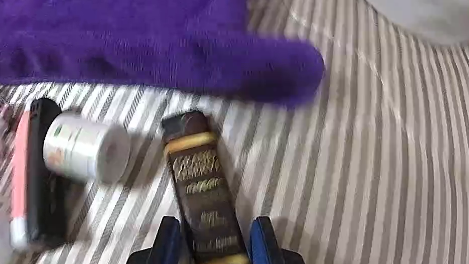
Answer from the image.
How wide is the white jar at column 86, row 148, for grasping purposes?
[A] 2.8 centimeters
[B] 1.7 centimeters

A

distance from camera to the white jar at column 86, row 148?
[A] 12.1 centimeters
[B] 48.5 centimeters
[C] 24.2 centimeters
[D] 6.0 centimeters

A

